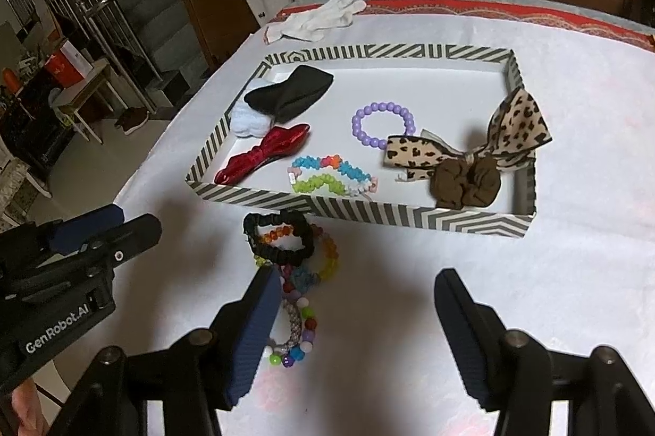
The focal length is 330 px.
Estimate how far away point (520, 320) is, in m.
0.20
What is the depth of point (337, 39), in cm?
48.4
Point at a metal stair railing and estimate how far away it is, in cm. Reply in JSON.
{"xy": [107, 26], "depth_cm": 159.8}
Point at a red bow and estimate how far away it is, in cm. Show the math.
Position in the image: (282, 142)
Opposite edges: (215, 175), (309, 126)
Size in pixels = sqrt((309 - 215)^2 + (175 - 126)^2) = 106 px
Real size ≈ 10.7 cm
Distance = focal length * real size / size in pixels = 330 * 10.7 / 106 = 33.3 cm
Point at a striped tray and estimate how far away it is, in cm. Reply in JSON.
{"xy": [470, 221], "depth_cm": 23.3}
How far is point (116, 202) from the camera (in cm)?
38.3
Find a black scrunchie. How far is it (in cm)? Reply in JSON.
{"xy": [282, 257], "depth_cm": 26.5}
